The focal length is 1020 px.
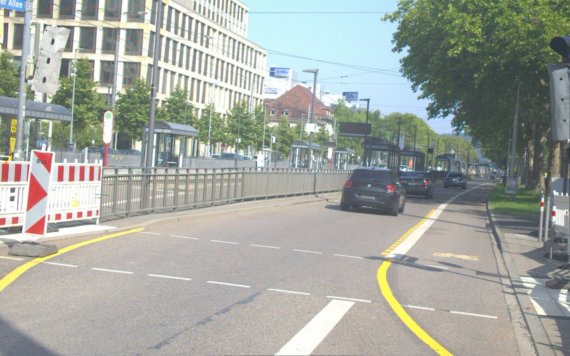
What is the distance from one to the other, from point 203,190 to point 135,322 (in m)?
15.1

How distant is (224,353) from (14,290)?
2.65m

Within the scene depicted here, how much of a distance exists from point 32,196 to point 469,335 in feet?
26.0

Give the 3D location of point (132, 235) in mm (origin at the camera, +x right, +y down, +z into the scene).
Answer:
(-2174, 874, 14651)

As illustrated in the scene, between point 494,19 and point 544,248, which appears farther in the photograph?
point 494,19

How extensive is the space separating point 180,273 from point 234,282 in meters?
0.75

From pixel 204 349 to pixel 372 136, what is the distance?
5647 cm

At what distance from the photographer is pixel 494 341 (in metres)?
8.53

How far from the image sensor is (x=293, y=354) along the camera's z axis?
733 centimetres

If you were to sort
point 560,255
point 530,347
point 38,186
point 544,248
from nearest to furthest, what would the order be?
1. point 530,347
2. point 38,186
3. point 560,255
4. point 544,248

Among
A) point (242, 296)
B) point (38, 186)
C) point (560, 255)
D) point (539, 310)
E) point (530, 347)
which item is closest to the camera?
point (530, 347)

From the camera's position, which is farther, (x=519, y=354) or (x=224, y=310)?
(x=224, y=310)

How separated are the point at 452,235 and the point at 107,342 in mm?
14824

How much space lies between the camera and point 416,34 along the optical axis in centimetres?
4785

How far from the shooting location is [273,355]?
23.6ft

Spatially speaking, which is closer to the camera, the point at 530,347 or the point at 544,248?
the point at 530,347

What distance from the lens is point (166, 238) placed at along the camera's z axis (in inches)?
573

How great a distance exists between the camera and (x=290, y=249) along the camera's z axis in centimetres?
1466

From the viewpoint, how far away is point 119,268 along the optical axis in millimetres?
11020

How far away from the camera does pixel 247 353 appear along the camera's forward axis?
7194 mm

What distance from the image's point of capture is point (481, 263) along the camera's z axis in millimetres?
15678

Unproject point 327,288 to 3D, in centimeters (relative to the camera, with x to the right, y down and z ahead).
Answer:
(47, 121, 1082)

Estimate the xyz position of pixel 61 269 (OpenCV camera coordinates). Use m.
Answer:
(-2.31, 0.98, 10.60)
